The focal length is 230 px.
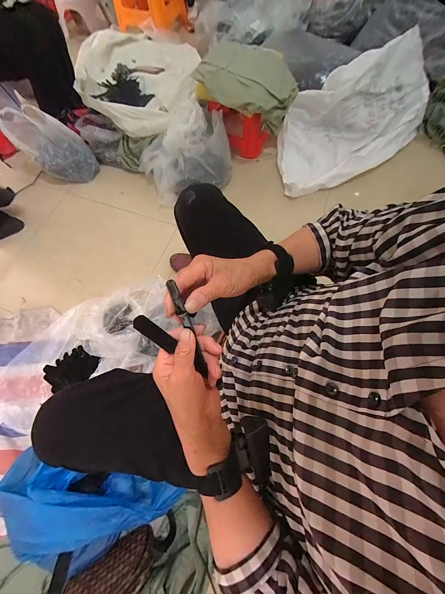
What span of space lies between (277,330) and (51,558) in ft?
2.838

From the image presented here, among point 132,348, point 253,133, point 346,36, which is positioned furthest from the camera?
point 346,36

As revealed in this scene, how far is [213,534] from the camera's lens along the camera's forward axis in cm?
23.4

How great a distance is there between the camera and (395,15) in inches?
36.43

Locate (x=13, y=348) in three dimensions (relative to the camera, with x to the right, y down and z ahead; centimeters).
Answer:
(-76.1, 18.5, 82.6)

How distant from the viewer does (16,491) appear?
594 mm

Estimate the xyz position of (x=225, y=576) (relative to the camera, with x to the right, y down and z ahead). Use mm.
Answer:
(3, 274, 223)

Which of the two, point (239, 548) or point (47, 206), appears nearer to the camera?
point (239, 548)

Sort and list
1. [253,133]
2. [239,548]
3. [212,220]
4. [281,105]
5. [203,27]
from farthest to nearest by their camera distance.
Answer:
1. [203,27]
2. [253,133]
3. [281,105]
4. [212,220]
5. [239,548]

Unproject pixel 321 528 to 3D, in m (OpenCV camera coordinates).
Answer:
(0.076, 0.177, 0.174)

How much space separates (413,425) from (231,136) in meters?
1.318

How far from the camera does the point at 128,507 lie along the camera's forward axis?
2.024 feet

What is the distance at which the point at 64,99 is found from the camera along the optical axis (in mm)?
1220

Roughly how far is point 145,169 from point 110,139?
0.199 metres

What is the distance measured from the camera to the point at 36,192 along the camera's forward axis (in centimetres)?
118.7

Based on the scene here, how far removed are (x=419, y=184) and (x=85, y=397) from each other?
1684mm

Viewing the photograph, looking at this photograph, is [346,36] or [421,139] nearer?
[421,139]

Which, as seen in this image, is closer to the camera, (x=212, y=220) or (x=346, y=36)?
(x=212, y=220)

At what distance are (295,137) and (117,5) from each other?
5.133 ft

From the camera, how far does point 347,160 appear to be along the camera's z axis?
104.9 cm

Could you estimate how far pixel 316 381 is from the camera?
0.221m

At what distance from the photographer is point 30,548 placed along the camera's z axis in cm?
57.2

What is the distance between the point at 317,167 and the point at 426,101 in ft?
2.154
